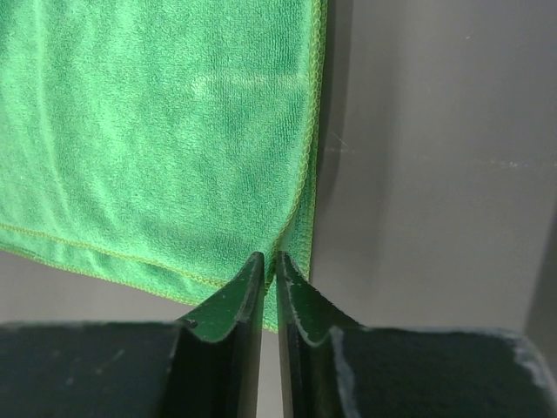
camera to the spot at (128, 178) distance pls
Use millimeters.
194
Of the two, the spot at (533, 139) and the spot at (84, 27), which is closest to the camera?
spot at (533, 139)
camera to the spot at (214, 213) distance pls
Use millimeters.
180
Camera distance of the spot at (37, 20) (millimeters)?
190
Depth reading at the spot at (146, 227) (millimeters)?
198
